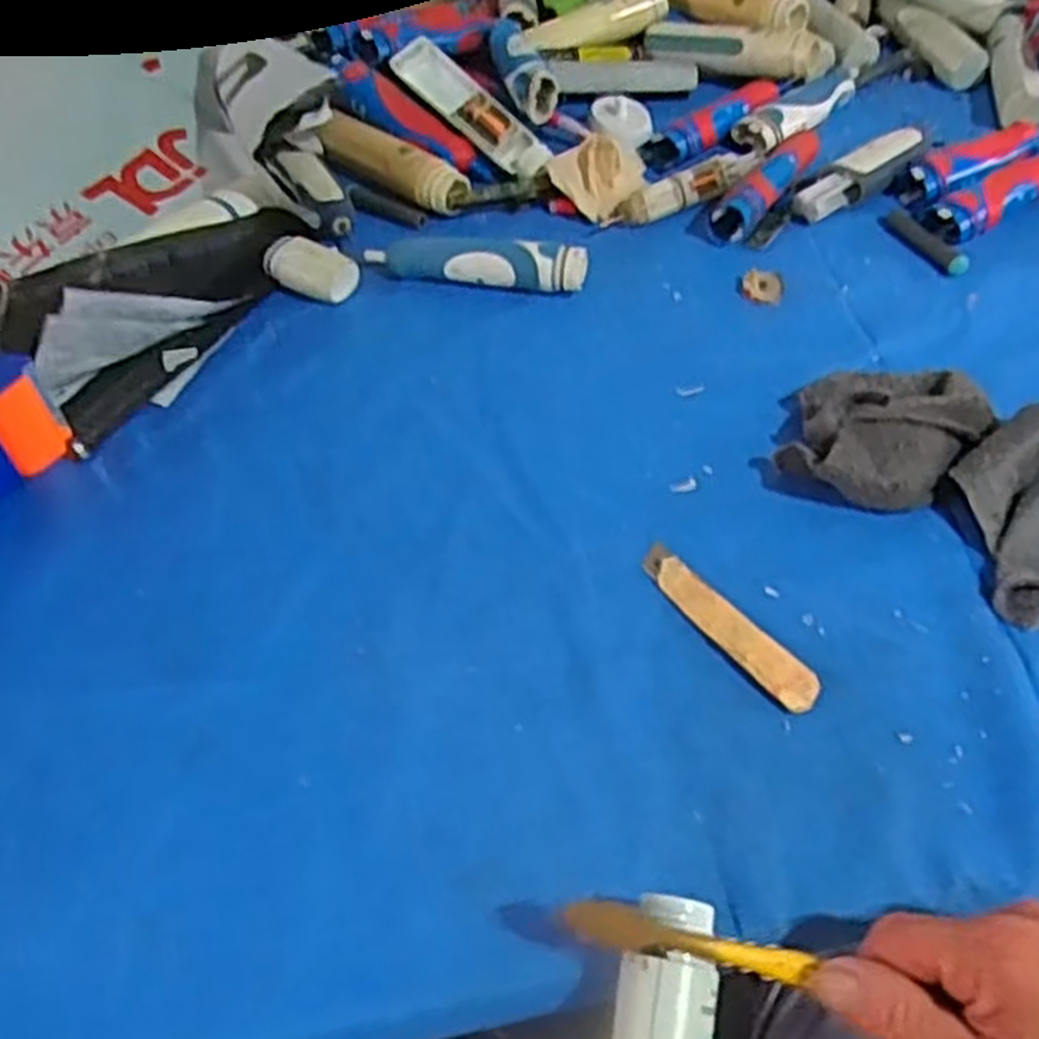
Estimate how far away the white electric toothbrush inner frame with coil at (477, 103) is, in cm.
72.8
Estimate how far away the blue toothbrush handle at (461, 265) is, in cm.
65.0
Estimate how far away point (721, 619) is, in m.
0.475
